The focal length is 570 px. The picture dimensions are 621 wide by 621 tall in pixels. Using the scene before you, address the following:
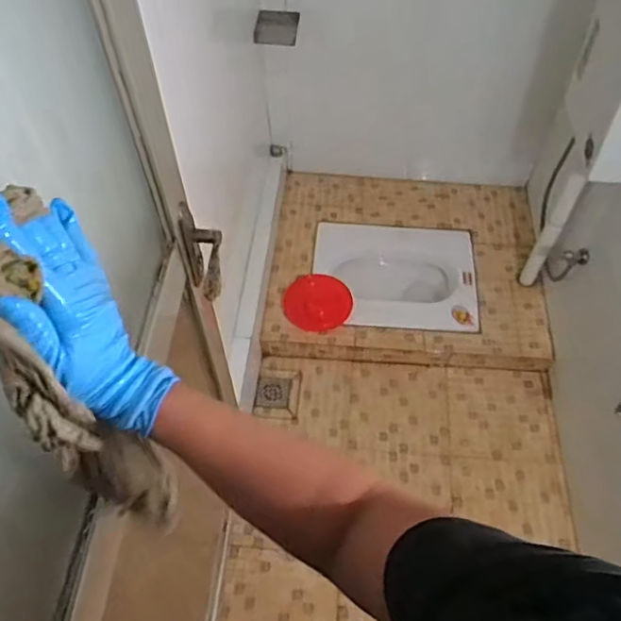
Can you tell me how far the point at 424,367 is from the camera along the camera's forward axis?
1.860m

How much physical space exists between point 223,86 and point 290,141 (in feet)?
1.403

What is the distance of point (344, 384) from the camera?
1860mm

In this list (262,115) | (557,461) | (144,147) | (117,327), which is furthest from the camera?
(262,115)

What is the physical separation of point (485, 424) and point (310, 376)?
0.569m

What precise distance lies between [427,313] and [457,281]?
0.512 feet

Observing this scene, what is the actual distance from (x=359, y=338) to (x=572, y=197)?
2.493ft

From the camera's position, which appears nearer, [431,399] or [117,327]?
[117,327]

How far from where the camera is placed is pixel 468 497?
166.5cm

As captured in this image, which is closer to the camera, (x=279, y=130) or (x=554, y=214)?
(x=554, y=214)

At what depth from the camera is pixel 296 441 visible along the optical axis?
16.62 inches

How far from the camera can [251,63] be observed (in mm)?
1923

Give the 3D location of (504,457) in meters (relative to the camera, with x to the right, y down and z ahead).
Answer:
(0.588, 0.445, 1.739)

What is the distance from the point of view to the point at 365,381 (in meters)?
1.871

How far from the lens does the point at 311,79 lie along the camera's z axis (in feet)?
6.532

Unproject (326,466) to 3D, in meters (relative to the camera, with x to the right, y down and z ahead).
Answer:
(0.011, 0.113, 0.415)

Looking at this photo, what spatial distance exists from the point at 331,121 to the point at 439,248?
2.035ft

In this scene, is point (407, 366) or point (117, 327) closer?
point (117, 327)

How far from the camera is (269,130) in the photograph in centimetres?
216.9

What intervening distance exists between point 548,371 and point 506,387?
0.139 meters

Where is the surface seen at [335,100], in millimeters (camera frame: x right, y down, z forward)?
(89, -750, 2048)

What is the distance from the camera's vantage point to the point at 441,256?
6.788 ft

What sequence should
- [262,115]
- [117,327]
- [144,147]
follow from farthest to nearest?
[262,115], [144,147], [117,327]
